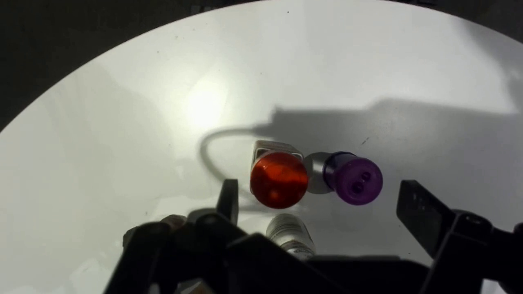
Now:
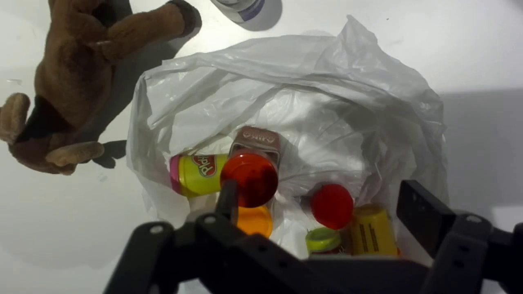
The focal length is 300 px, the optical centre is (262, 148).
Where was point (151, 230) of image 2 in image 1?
on the gripper
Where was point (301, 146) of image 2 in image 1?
out of view
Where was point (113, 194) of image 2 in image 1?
out of view
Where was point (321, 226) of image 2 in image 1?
out of view
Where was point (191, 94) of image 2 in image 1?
out of view
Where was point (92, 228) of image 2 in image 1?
out of view
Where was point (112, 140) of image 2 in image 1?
out of view
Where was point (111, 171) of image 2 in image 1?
out of view
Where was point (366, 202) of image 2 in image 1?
out of view
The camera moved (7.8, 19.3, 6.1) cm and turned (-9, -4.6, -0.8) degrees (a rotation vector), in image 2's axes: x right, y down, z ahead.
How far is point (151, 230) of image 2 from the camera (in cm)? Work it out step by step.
In image 1: it moves with the camera, so can't triangulate
Depth ~ 10.5 cm
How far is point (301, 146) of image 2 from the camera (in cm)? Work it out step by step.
In image 1: out of view, so can't triangulate
Depth ~ 31.7 cm
